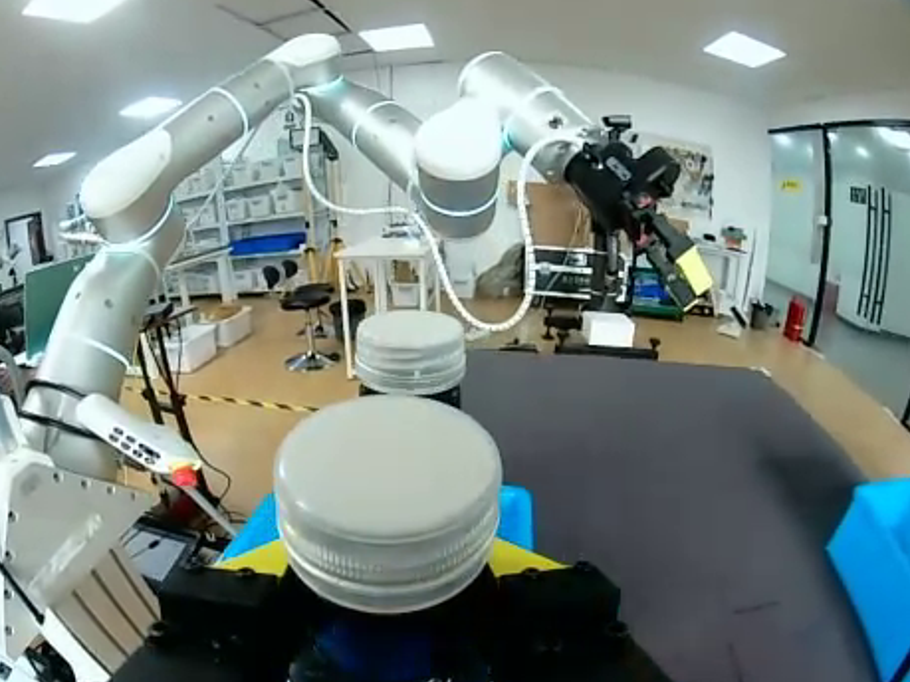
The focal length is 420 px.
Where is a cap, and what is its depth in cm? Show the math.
Location: (387, 478)
Edge pixels: (278, 503), (496, 503)
Apparent size = 496 - 278 = 218 px
Real size: about 4.0 cm
Depth = focal length * real size / apparent size = 420 * 4.0 / 218 = 7.7 cm
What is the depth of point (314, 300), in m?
2.503
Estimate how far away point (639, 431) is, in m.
0.445
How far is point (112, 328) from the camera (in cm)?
41.1
